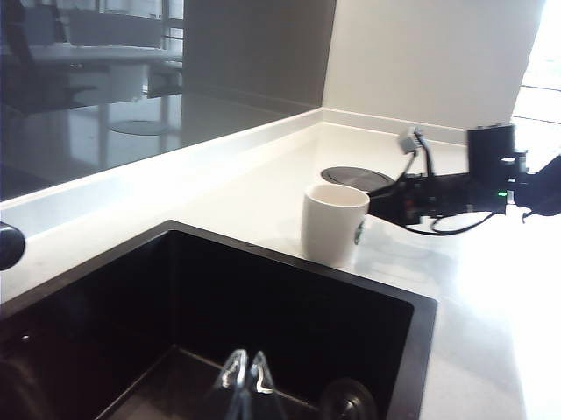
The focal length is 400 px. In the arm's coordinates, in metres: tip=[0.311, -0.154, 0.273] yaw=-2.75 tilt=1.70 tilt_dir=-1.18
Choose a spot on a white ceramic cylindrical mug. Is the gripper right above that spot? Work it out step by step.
White ceramic cylindrical mug: pixel (336, 207)
Where the gripper would land: below the image
Error right in the image ~ 0.070 m
Error up in the image ~ 0.389 m
Image right, in the arm's axes = (cos(yaw), sin(yaw)) = (cos(-2.75), sin(-2.75)) = (-0.924, -0.382)
Image up, in the arm's axes = (-sin(yaw), cos(yaw)) = (0.382, -0.924)
Move = error right * image right + error up * image up = 0.070 * (-0.924, -0.382) + 0.389 * (0.382, -0.924) = (0.084, -0.386) m
Goal = tip + move = (0.311, -0.154) + (0.084, -0.386) = (0.395, -0.540) m
Distance to move = sqrt(0.084**2 + (-0.386)**2) = 0.395 m
Lined up (within 0.02 m)? 0.395 >= 0.02, so no
